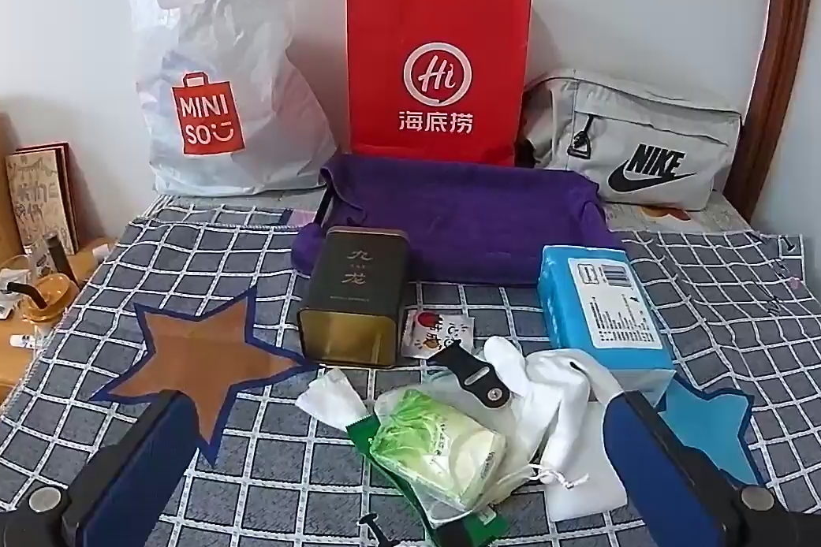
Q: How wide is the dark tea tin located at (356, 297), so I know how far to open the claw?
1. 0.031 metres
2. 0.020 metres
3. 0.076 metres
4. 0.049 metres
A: 3. 0.076 metres
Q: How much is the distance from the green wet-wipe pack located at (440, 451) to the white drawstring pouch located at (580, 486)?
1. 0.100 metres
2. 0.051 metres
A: 1. 0.100 metres
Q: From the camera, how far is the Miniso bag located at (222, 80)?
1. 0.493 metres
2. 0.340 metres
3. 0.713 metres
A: 1. 0.493 metres
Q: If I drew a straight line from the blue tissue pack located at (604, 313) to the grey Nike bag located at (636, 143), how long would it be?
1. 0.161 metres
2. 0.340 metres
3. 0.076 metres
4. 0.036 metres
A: 2. 0.340 metres
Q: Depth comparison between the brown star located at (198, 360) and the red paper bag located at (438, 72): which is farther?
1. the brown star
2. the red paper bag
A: 2. the red paper bag
